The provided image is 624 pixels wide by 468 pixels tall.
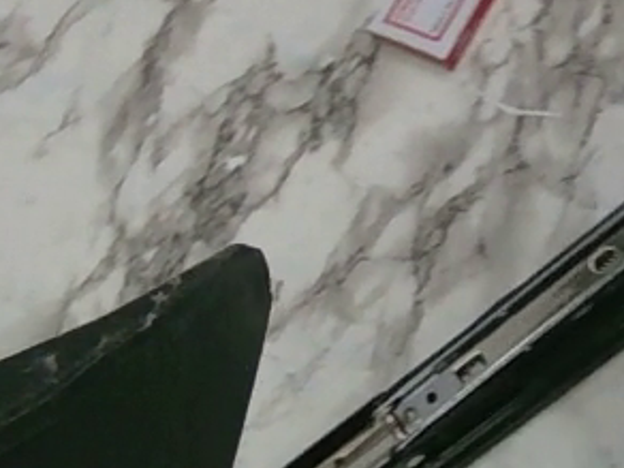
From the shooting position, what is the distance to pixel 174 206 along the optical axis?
399mm

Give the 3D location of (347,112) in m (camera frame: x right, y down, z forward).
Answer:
(0.015, -0.049, 0.380)

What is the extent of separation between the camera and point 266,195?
0.383 metres

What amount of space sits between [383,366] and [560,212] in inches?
3.33

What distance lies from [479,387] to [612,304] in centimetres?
5.1

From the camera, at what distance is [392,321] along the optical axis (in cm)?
34.5

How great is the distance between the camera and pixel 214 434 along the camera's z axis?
0.439ft

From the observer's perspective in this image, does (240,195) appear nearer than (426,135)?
No

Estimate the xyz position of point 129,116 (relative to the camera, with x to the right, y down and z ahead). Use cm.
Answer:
(-7.5, -5.1, 42.3)

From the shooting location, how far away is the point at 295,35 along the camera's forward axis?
40.2cm

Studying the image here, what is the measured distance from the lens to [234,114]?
1.319 feet

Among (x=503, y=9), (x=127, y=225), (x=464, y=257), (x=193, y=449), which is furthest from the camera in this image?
(x=127, y=225)

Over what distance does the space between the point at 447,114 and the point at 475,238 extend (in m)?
0.053

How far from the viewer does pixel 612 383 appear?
30.5 centimetres

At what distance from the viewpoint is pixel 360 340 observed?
348 mm

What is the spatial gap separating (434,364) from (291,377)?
69 mm

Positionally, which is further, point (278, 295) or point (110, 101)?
point (110, 101)

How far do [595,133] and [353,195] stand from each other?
97 millimetres

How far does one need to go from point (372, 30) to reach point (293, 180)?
68 mm

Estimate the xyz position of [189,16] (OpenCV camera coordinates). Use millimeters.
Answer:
(-53, -97, 428)

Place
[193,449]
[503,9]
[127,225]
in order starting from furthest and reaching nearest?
[127,225] > [503,9] > [193,449]

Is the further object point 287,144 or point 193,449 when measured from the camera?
point 287,144

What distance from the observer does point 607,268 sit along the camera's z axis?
0.290m
